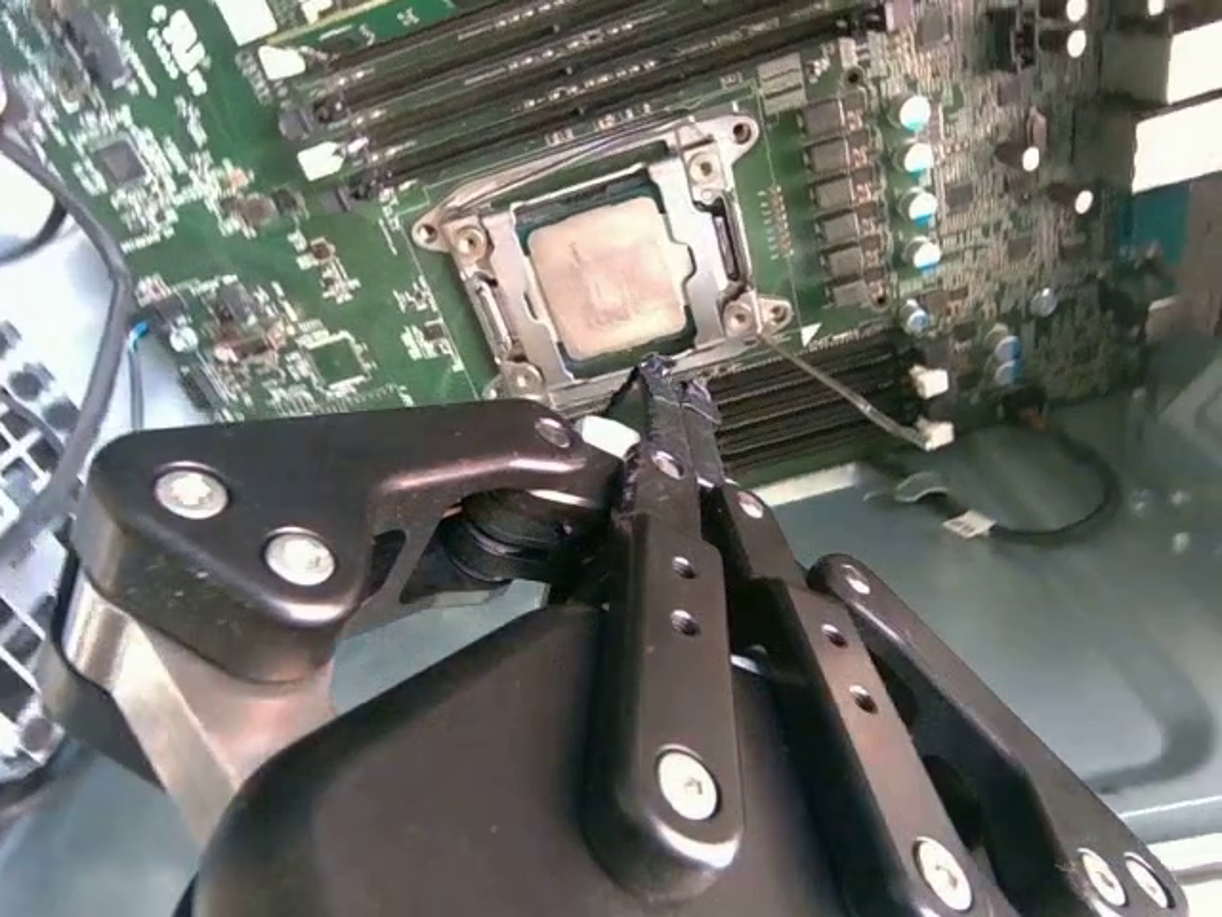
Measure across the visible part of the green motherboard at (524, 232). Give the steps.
True span: about 29.7 cm
Edge pixels: (115, 232), (1114, 232)
Span in the image = 1114 - 115 = 999 px
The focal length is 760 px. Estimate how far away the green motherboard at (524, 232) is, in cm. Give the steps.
Distance = focal length * true span / span in the image = 760 * 29.7 / 999 = 22.6 cm
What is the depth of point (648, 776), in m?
0.06
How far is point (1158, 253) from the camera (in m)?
0.22
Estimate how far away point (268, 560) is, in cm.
6.7
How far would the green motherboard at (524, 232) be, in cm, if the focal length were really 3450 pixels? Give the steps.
Distance = focal length * true span / span in the image = 3450 * 29.7 / 999 = 102.6 cm
